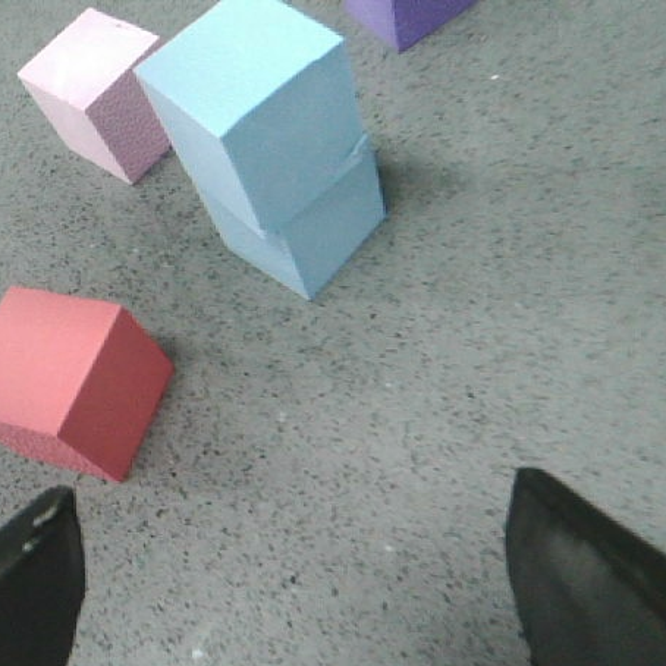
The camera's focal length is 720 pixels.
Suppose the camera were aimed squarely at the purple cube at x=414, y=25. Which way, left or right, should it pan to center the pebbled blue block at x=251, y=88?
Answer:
left
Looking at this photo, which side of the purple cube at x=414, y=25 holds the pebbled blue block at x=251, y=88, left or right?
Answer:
left
